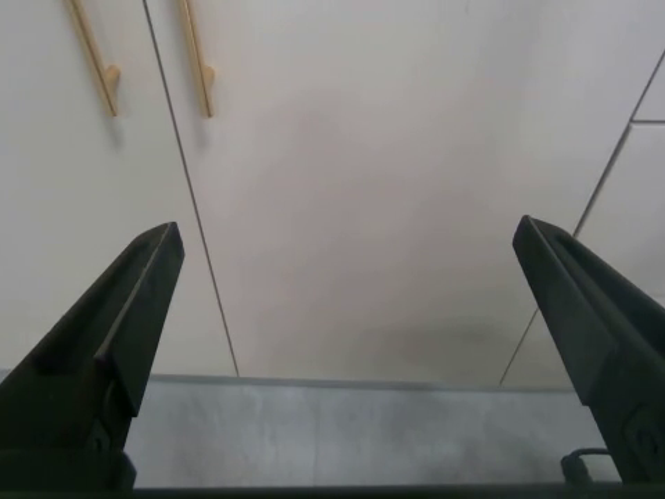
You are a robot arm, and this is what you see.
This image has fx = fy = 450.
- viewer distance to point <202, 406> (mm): 774
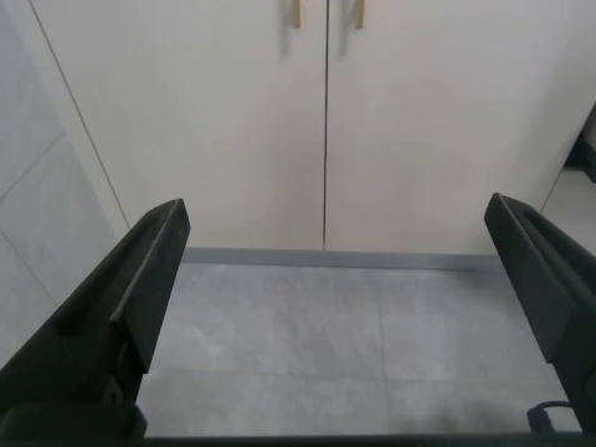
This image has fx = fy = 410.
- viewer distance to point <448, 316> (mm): 866
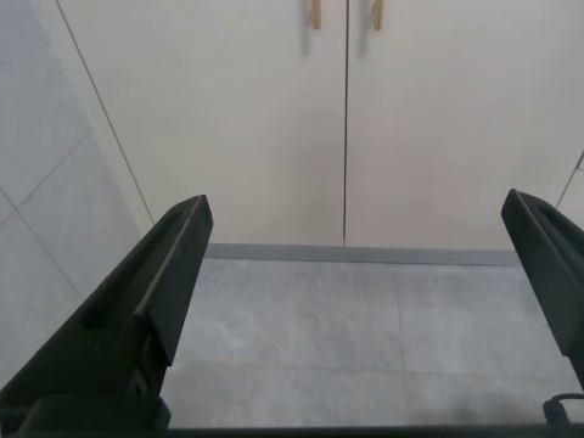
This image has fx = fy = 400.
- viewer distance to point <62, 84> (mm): 632
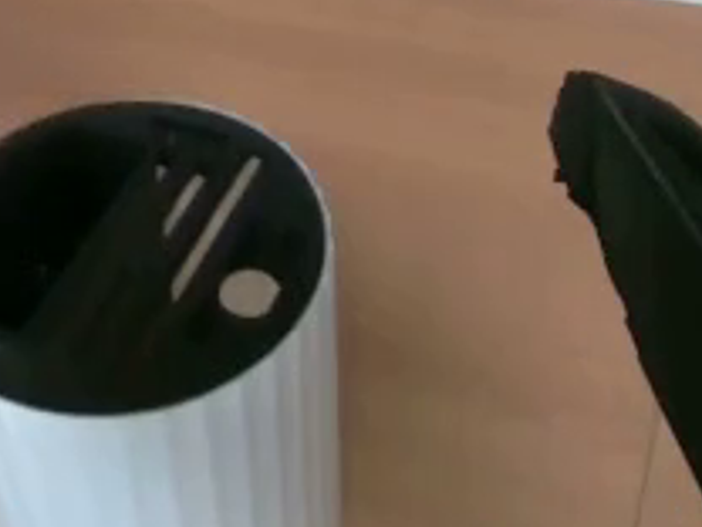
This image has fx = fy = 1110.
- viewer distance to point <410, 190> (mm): 650
